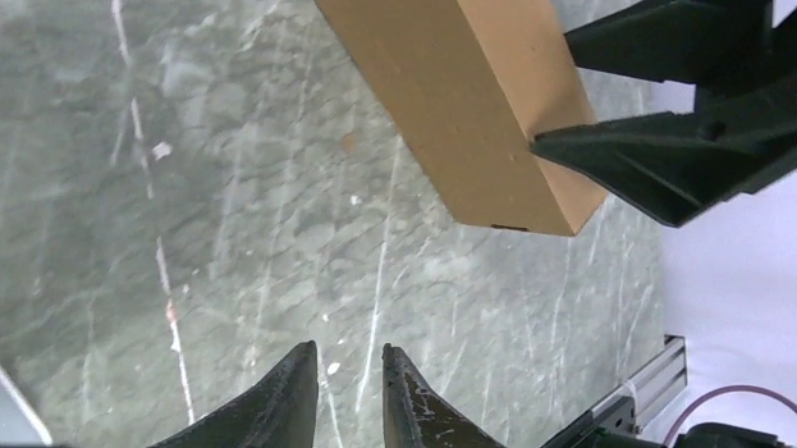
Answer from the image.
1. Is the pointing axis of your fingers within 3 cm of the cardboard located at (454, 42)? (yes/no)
No
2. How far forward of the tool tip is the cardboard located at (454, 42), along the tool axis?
About 16.3 cm
